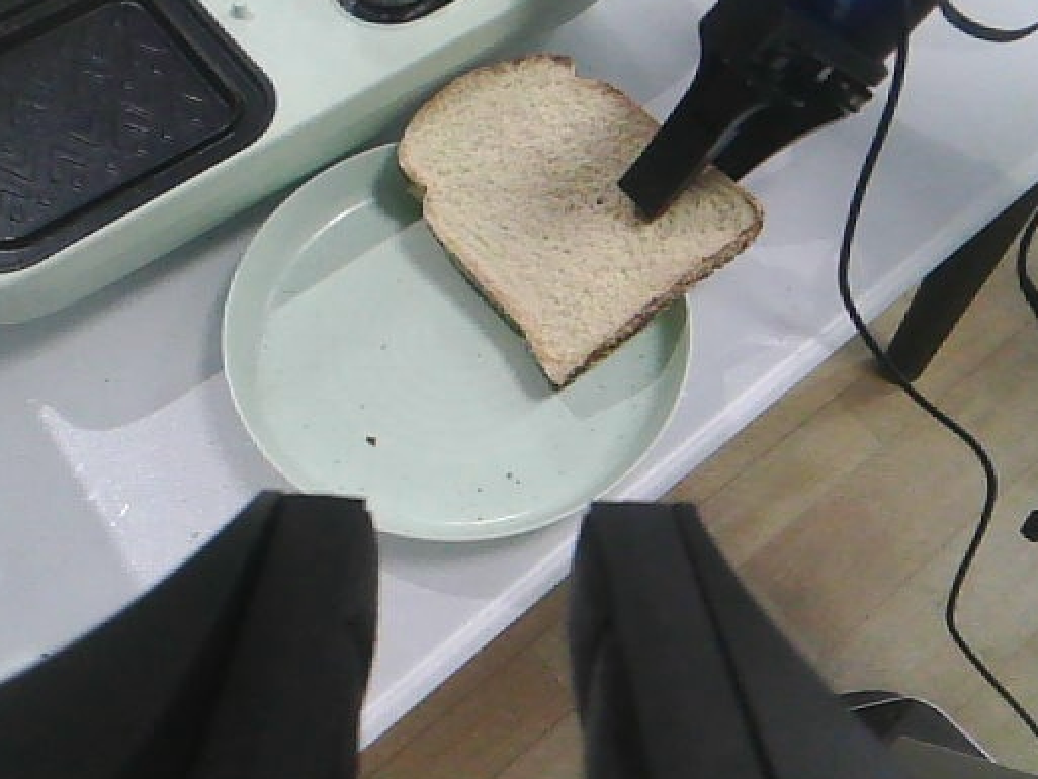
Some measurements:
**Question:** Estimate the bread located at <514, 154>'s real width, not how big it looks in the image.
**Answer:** 105 millimetres

